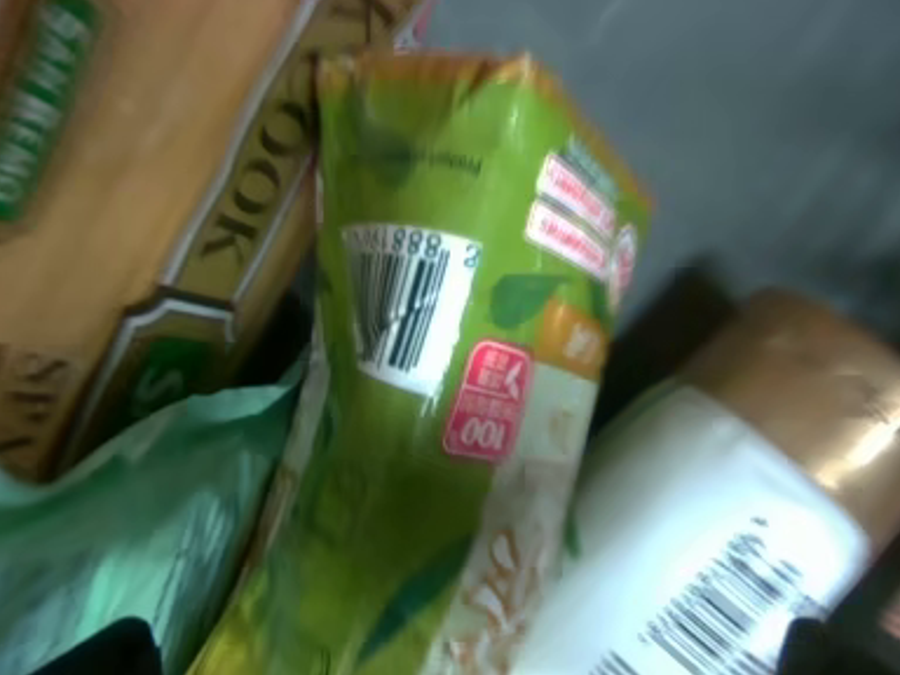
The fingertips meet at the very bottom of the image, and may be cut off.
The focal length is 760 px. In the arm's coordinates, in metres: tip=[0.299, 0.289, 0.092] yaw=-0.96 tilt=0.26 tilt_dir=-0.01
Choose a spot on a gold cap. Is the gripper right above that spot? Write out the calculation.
Gold cap: pixel (802, 373)
Spot straight below the gripper: (439, 629)
Offset right in the image ≈ 0.070 m
Offset up in the image ≈ 0.027 m
Image right, in the arm's axes = (cos(yaw), sin(yaw)) = (cos(-0.96), sin(-0.96)) = (0.574, -0.819)
Image up, in the arm's axes = (-sin(yaw), cos(yaw)) = (0.819, 0.574)
Move = offset right × image right + offset up × image up = 0.070 × (0.574, -0.819) + 0.027 × (0.819, 0.574) = (0.062, -0.042) m
Target = tip + move = (0.299, 0.289) + (0.062, -0.042) = (0.361, 0.247) m
Length of the move = √(0.062² + (-0.042)²) = 0.075 m
Lined up (within 0.02 m)? 0.075 ≥ 0.02, so no
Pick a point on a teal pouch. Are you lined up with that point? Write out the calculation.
Teal pouch: pixel (15, 563)
Spot straight below the gripper: (439, 629)
Offset right in the image ≈ -0.054 m
Offset up in the image ≈ 0.010 m
Image right, in the arm's axes = (cos(yaw), sin(yaw)) = (cos(-0.96), sin(-0.96)) = (0.574, -0.819)
Image up, in the arm's axes = (-sin(yaw), cos(yaw)) = (0.819, 0.574)
Move = offset right × image right + offset up × image up = -0.054 × (0.574, -0.819) + 0.010 × (0.819, 0.574) = (-0.023, 0.050) m
Target = tip + move = (0.299, 0.289) + (-0.023, 0.050) = (0.276, 0.339) m
Length of the move = √((-0.023)² + 0.050²) = 0.055 m
Lined up (within 0.02 m)? 0.055 ≥ 0.02, so no
